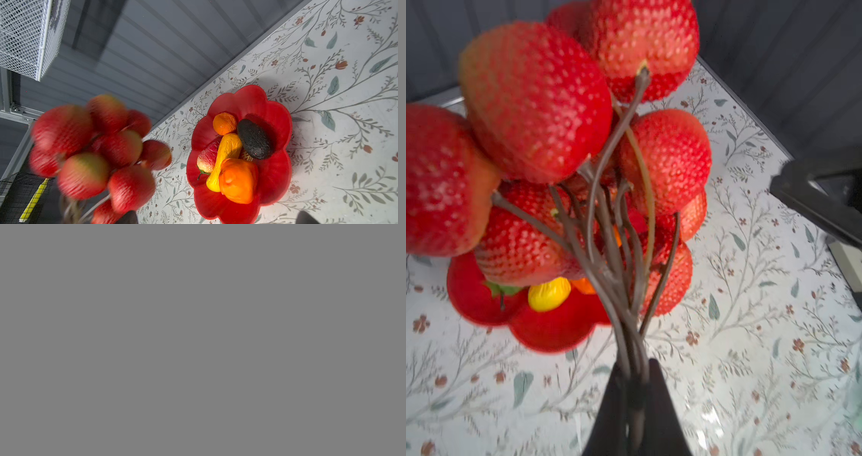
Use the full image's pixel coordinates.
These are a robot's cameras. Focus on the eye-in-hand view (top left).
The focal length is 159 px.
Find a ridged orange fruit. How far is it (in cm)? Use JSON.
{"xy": [238, 180], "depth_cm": 25.1}
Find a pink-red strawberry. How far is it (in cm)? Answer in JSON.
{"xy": [207, 157], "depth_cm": 33.7}
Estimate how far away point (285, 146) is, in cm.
23.0
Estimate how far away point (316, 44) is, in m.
0.296
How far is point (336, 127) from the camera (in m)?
0.236
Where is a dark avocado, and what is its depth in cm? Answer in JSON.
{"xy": [255, 139], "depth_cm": 27.1}
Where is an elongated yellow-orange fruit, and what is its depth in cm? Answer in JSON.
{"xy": [225, 153], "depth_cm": 31.7}
